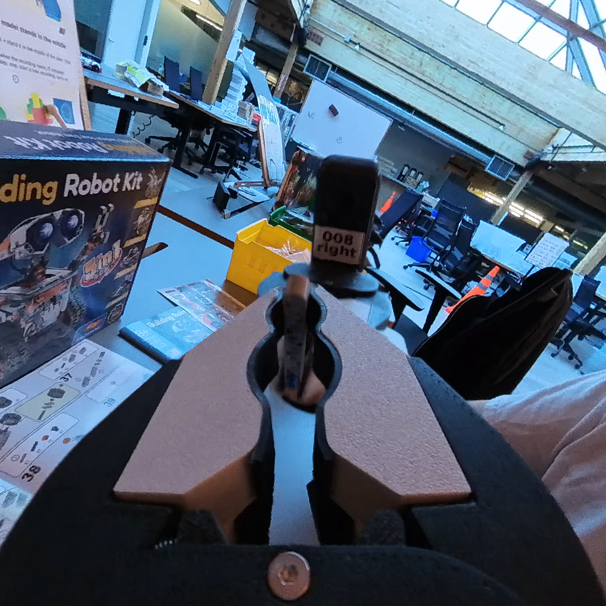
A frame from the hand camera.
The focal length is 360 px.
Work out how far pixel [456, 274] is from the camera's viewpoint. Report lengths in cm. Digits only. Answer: 480.8
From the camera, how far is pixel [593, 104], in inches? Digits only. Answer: 202.5
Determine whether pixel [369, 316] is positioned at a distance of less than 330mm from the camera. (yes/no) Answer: yes
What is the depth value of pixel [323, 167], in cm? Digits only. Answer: 25.7
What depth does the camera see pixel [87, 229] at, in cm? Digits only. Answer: 32.9
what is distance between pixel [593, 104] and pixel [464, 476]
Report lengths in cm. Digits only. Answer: 697.4
